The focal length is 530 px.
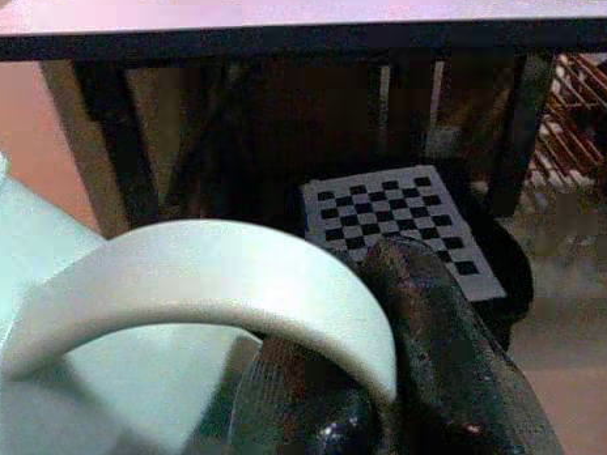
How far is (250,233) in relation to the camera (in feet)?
0.220

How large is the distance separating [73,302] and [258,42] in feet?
1.008

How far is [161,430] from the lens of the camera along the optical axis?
0.096 meters

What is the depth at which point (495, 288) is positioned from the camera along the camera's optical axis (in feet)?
2.542

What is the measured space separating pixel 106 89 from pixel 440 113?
901 millimetres

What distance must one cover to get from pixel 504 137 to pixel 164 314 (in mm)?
1194

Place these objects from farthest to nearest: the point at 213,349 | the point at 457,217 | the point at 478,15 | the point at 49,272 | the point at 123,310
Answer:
the point at 457,217 > the point at 478,15 > the point at 213,349 > the point at 49,272 > the point at 123,310

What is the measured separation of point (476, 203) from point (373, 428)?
96.5cm

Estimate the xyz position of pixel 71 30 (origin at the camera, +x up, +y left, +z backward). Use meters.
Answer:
(0.129, 0.152, -0.350)

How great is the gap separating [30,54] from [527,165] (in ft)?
3.520

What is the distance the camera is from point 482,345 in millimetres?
65

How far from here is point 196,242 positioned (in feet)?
0.217

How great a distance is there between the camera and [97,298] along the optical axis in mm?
68

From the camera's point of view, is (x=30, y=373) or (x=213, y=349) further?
(x=213, y=349)

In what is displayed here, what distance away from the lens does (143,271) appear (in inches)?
2.62

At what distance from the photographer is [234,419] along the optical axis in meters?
0.068

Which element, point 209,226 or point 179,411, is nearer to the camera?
point 209,226

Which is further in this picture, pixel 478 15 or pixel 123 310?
pixel 478 15

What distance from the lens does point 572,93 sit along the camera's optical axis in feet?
4.136

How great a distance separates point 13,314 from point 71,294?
13mm

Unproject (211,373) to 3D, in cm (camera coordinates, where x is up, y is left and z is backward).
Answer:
(-3.0, 1.9, -10.9)

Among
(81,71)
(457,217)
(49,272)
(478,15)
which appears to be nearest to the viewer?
(49,272)

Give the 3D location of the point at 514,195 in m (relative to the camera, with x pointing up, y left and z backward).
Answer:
(0.076, -0.502, -1.222)
